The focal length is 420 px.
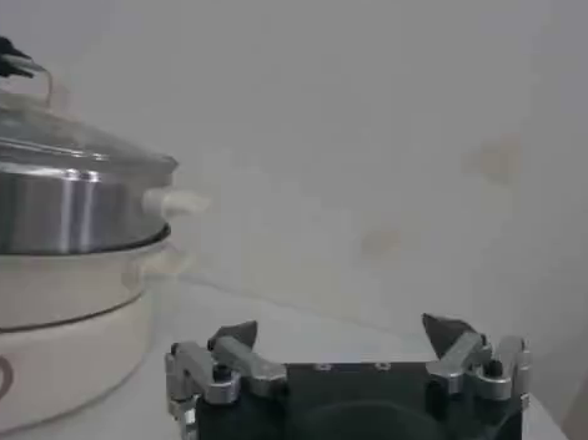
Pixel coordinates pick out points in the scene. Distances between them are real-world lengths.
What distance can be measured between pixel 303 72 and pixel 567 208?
440mm

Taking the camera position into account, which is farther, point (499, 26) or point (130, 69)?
point (130, 69)

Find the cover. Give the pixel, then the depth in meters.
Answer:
(40, 137), 0.306 meters

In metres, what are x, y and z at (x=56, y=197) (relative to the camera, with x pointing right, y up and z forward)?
(-0.163, 0.015, 0.297)

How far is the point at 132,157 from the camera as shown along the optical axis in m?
0.343

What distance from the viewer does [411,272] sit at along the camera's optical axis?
62.8 cm

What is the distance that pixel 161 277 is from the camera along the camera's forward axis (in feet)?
1.156

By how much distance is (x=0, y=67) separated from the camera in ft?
1.344

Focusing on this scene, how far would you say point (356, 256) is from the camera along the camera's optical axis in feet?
2.089

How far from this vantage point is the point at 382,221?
62.4 cm

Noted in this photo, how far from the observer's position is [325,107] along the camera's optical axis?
61.6cm

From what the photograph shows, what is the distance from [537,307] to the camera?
610 mm

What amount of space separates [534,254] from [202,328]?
495 mm

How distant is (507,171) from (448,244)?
13.8 centimetres

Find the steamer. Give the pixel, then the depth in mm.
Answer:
[28,218], 289 mm

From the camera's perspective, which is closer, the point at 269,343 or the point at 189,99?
the point at 269,343

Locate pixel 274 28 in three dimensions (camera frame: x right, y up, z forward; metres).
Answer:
(-0.028, 0.283, 0.619)

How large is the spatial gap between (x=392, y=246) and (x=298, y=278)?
0.155 m

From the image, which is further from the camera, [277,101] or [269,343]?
[277,101]
